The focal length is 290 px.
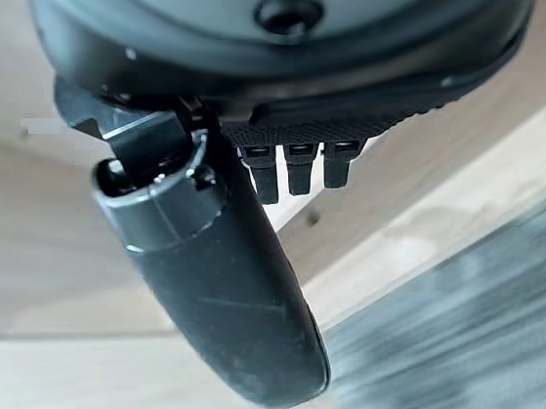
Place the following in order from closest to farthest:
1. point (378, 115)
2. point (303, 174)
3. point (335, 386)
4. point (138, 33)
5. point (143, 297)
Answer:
point (138, 33), point (378, 115), point (303, 174), point (143, 297), point (335, 386)

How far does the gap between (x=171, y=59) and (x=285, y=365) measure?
85mm

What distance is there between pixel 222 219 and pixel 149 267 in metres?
0.02

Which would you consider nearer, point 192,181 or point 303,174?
point 192,181

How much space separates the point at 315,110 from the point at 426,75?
0.02 m

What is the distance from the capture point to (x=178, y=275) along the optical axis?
0.06 metres

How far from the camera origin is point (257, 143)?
81 mm

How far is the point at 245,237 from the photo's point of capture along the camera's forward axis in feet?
0.21

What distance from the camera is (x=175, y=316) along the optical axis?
7.3cm

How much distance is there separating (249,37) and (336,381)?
2.554 feet

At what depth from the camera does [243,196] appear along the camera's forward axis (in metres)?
0.07

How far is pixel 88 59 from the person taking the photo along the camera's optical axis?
0.150 ft

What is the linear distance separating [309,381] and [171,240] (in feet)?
0.23

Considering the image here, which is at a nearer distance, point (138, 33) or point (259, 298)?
point (138, 33)

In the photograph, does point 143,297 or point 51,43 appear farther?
point 143,297

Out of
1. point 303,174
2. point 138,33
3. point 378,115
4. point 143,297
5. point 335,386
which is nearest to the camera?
point 138,33

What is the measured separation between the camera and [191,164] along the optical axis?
55 mm

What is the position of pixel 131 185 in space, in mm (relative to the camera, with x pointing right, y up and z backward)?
(-29, 4, -59)

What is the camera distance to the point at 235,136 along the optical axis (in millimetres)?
74

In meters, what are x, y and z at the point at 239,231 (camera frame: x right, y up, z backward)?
(-0.007, -0.006, -0.064)

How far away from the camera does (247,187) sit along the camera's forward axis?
6.7cm

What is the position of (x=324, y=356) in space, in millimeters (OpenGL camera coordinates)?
(18, -54, -102)
